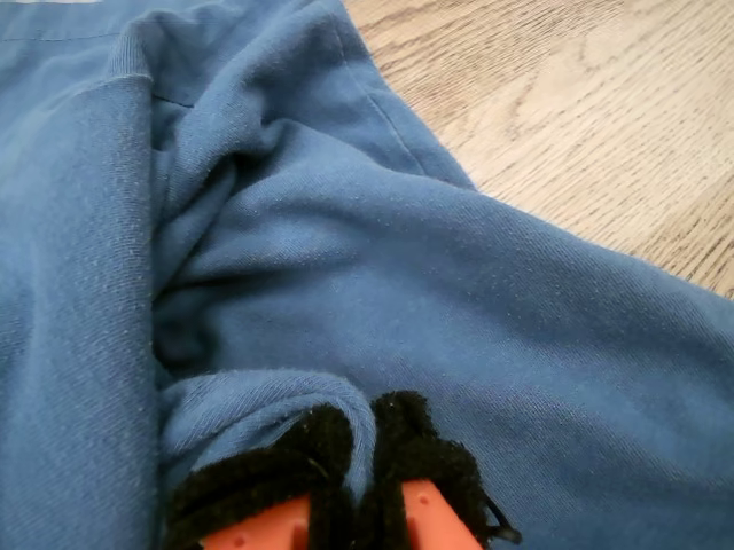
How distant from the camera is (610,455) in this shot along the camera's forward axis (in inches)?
4.03

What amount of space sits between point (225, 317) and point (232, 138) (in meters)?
0.062

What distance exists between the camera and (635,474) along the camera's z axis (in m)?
0.101

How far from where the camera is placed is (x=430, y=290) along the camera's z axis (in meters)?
0.122

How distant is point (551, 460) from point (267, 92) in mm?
150

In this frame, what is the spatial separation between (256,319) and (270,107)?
8.1cm

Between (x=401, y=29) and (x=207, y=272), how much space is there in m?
0.129

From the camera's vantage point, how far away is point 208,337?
12.5 cm

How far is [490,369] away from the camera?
114mm

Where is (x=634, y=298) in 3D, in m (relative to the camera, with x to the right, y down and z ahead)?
(0.083, 0.007, 0.108)

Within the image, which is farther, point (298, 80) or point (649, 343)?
point (298, 80)

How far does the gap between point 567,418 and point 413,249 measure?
0.063m

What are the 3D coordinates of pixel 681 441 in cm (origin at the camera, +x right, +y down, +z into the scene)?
(9.2, 4.4, 10.1)

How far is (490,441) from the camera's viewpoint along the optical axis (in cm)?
10.9

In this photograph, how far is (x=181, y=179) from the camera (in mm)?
131

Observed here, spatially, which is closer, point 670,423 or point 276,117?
point 670,423

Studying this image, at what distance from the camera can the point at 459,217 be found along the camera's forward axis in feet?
0.396

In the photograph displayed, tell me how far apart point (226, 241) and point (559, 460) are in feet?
0.387

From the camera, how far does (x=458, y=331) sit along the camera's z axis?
0.119m

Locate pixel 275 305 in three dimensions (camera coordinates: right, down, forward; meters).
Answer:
(-0.019, 0.010, 0.126)

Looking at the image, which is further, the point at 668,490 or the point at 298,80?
the point at 298,80
